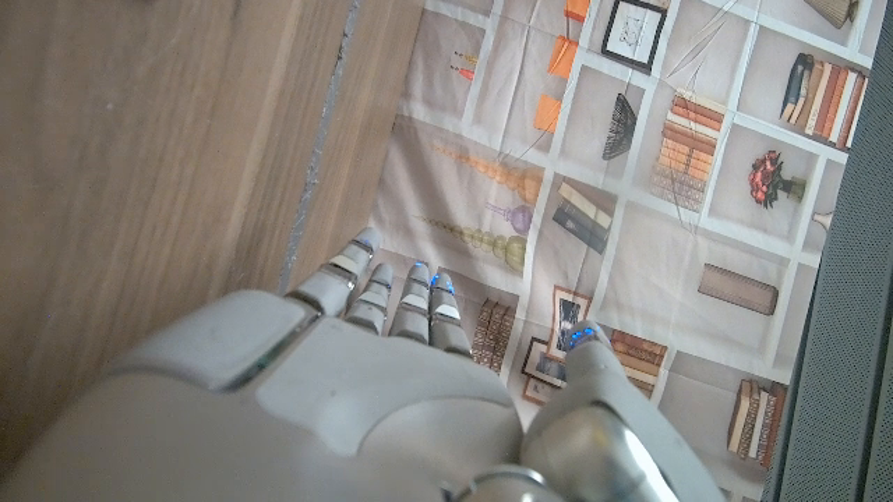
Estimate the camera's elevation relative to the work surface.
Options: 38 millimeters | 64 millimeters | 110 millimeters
110 millimeters
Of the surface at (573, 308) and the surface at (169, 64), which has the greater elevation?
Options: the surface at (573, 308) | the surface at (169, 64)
the surface at (573, 308)
